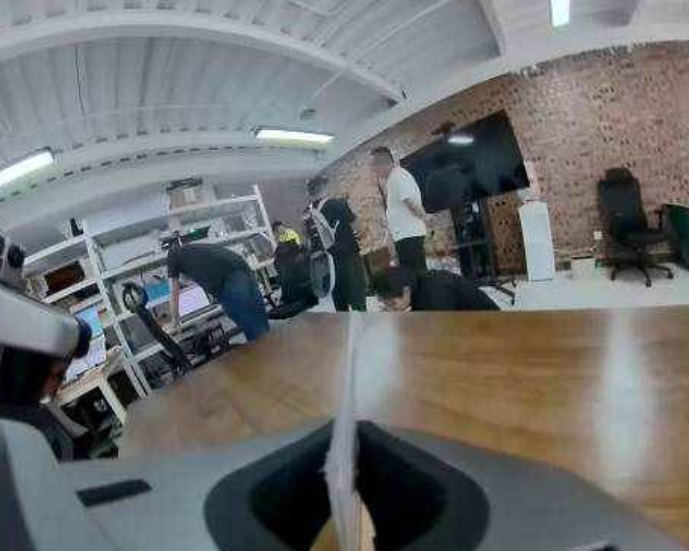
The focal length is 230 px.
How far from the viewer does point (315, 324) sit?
625mm

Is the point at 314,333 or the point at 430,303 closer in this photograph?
the point at 314,333

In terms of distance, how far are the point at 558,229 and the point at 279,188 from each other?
5060mm

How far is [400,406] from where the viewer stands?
225 millimetres

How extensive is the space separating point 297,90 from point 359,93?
89.1 cm

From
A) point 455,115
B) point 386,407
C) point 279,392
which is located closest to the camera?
point 386,407

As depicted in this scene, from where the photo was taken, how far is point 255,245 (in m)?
3.33

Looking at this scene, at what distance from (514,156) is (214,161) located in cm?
364.0

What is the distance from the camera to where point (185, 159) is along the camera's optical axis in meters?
2.69

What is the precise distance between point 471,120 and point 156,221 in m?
3.82

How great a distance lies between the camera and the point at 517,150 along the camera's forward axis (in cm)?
151.3

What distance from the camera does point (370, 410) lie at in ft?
0.76

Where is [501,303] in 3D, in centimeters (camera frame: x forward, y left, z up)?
(188.7, -148.5, -24.0)

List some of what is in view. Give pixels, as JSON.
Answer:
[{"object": "upright card", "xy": [347, 401]}]

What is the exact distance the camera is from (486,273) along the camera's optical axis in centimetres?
256.8

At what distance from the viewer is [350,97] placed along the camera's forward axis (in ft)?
9.21

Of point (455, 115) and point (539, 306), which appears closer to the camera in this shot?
point (539, 306)

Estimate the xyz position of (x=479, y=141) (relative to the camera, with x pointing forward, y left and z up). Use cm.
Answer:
(173.2, -118.2, 121.9)
